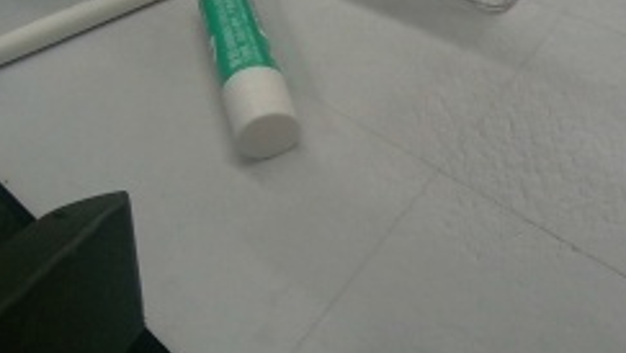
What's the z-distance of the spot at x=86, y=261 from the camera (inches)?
3.1 inches.
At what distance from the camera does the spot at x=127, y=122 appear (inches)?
10.1 inches.
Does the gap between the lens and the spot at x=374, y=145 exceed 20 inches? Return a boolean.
False
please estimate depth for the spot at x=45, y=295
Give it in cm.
7.0 centimeters.
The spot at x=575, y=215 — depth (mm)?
184 millimeters.
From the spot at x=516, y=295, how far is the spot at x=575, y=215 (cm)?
3.6 centimeters.
